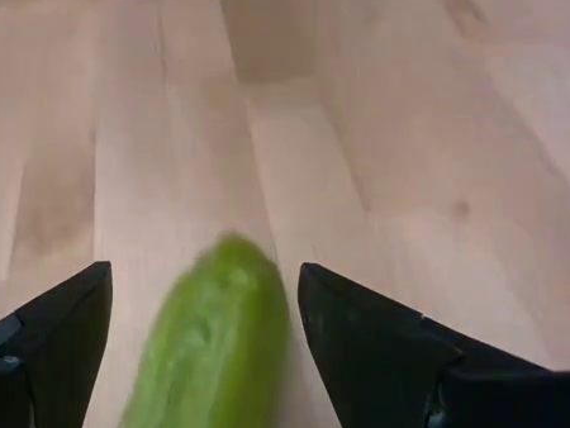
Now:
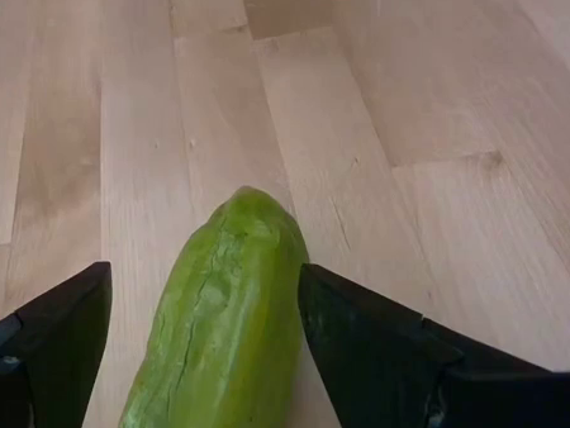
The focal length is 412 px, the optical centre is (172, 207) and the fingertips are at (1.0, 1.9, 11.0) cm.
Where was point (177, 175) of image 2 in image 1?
[167, 221]
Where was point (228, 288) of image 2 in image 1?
[210, 332]
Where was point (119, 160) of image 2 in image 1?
[112, 204]
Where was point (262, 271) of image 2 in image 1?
[242, 318]
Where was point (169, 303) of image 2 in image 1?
[154, 345]
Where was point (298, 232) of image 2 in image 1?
[278, 279]
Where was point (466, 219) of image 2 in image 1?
[436, 263]
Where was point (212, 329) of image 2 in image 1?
[194, 369]
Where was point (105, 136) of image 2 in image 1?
[99, 180]
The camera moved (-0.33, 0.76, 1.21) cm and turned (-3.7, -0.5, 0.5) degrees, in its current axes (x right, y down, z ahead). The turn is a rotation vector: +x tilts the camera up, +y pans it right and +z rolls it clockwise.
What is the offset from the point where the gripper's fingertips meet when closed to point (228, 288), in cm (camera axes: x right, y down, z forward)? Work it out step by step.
Same point in image 1: (210, 332)
Lens distortion: small
Corrected for the turn = (210, 332) rotated by (3.7, 0.5, -0.5) degrees = (214, 303)
Parallax in y = 303 - 288 = 15 px
Pixels from centre = 303 - 207 = 96 px
Depth = (focal length * move down - pixels from centre * move ahead) / parallax = (412 * 0.76 - 96 * 1.21) / 15 = (313.12 - 116.16) / 15 = 196.96 / 15 = 13.1 cm
Right of the camera = (x - centre x) * depth / focal length = (228 - 172) * 13.1 / 412 = 1.8 cm
Down from the camera = (y - centre y) * depth / focal length = (288 - 207) * 13.1 / 412 = 2.6 cm
From the fingertips = (right, down, depth) - fingertips = (1.8, 2.6, 13.1) - (1.0, 1.9, 11.0) = (0.8, 0.7, 2.1) cm
Would closing now pinch that exact spot? no
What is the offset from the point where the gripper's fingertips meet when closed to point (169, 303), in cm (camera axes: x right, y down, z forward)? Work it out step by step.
Same point in image 1: (154, 345)
Lens distortion: small
Corrected for the turn = (154, 345) rotated by (3.7, 0.5, -0.5) degrees = (159, 316)
Parallax in y = 316 - 303 = 13 px
Pixels from centre = 316 - 207 = 109 px
Depth = (focal length * move down - pixels from centre * move ahead) / parallax = (412 * 0.76 - 109 * 1.21) / 13 = (313.12 - 131.89) / 13 = 181.23 / 13 = 13.9 cm
Right of the camera = (x - centre x) * depth / focal length = (169 - 172) * 13.9 / 412 = -0.1 cm
Down from the camera = (y - centre y) * depth / focal length = (303 - 207) * 13.9 / 412 = 3.2 cm
From the fingertips = (right, down, depth) - fingertips = (-0.1, 3.2, 13.9) - (1.0, 1.9, 11.0) = (-1.1, 1.3, 2.9) cm
Would closing now pinch that exact spot? no
